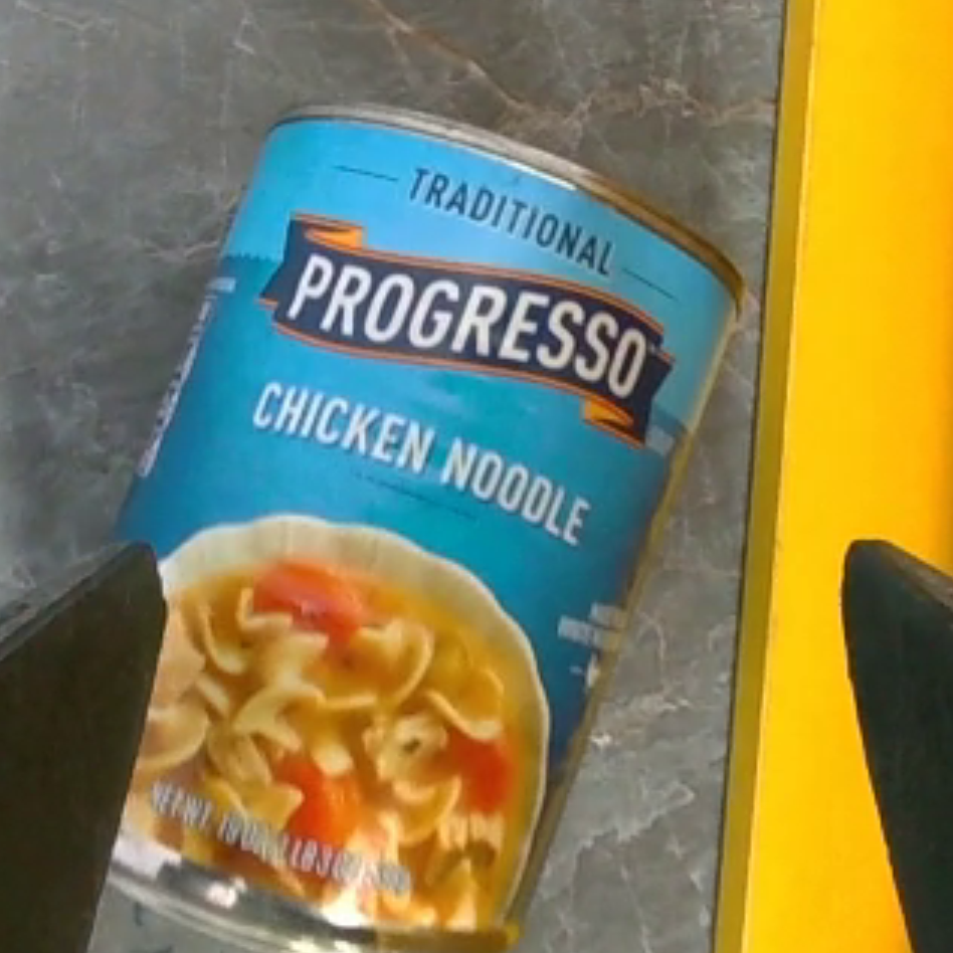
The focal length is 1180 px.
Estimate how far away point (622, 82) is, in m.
0.256
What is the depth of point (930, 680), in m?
0.113
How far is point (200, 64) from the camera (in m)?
0.224
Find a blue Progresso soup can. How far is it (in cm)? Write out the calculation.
Pixel: (417, 453)
Endpoints: (243, 942), (521, 148)
Apparent size = sqrt((521 - 243)^2 + (942 - 148)^2) = 841 px
Actual size ≈ 11.1 cm
Depth = focal length * actual size / apparent size = 1180 * 11.1 / 841 = 15.6 cm
